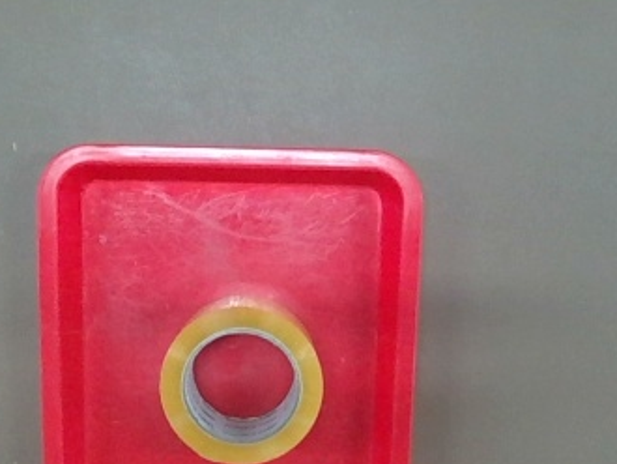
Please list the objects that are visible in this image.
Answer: A tray and a roll of tape.
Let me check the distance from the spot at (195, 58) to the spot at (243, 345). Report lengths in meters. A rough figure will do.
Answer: It comes to 0.21 metres.
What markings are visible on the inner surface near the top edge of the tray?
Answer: The surface bears pale, irregular scratches and scuff marks.
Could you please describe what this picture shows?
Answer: The picture shows a roll of yellowish tape resting in a red tray with rounded corners, which is set on a plain grey surface.
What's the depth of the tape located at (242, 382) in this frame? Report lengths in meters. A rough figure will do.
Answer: 0.54 metres, roughly.
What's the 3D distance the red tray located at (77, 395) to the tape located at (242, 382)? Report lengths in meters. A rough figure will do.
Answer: ~0.12 metres
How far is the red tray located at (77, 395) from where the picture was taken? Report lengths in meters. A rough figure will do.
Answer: It's about 0.52 metres away.
